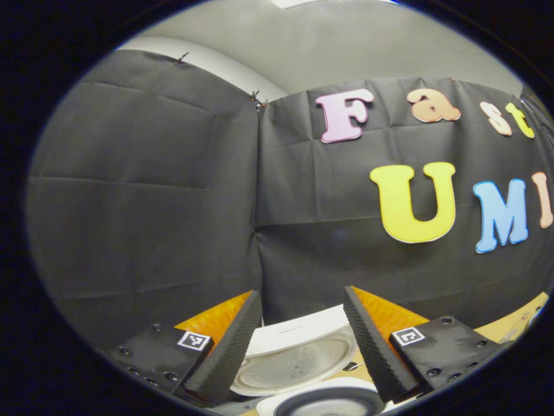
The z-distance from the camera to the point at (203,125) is 73.3 centimeters.
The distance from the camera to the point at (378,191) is 61.4 centimeters.
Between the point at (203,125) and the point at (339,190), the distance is 69.4 centimeters.
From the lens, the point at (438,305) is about 41.4 centimeters away.
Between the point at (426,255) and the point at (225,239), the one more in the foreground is the point at (426,255).
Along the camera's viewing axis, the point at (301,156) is 84.6 centimeters out.
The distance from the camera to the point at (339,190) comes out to 70.8 centimeters.
